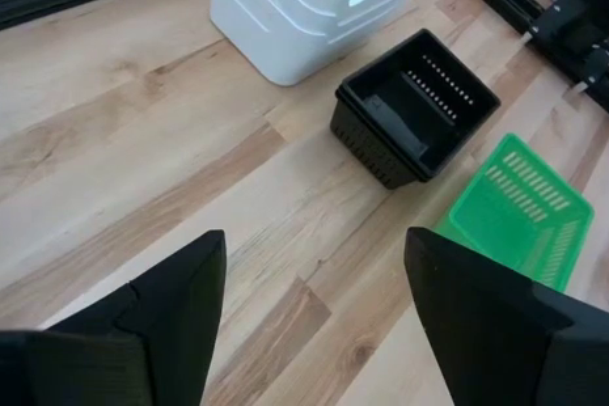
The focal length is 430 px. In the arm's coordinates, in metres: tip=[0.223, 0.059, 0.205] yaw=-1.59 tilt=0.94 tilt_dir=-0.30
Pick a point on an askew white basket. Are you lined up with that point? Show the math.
Askew white basket: at (300, 8)
Going straight down, the gripper lands at: (176, 358)
Offset right in the picture ≈ 0.053 m
Offset up in the picture ≈ 0.255 m
Picture right, in the arm's axes = (cos(yaw), sin(yaw)) = (cos(-1.59), sin(-1.59)) = (-0.019, -1.000)
Picture up, in the arm's axes = (-sin(yaw), cos(yaw)) = (1.000, -0.019)
Move = offset right × picture right + offset up × picture up = 0.053 × (-0.019, -1.000) + 0.255 × (1.000, -0.019) = (0.254, -0.058) m
Target = tip + move = (0.223, 0.059) + (0.254, -0.058) = (0.477, 0.001) m
Length of the move = √(0.254² + (-0.058)²) = 0.261 m
Lined up (within 0.02 m)? 0.261 ≥ 0.02, so no
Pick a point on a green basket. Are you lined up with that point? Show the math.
Green basket: at (517, 218)
Going straight down, the gripper lands at: (176, 358)
Offset right in the picture ≈ 0.350 m
Offset up in the picture ≈ 0.156 m
Picture right, in the arm's axes = (cos(yaw), sin(yaw)) = (cos(-1.59), sin(-1.59)) = (-0.019, -1.000)
Picture up, in the arm's axes = (-sin(yaw), cos(yaw)) = (1.000, -0.019)
Move = offset right × picture right + offset up × picture up = 0.350 × (-0.019, -1.000) + 0.156 × (1.000, -0.019) = (0.149, -0.353) m
Target = tip + move = (0.223, 0.059) + (0.149, -0.353) = (0.372, -0.294) m
Length of the move = √(0.149² + (-0.353)²) = 0.383 m
Lined up (within 0.02 m)? 0.383 ≥ 0.02, so no
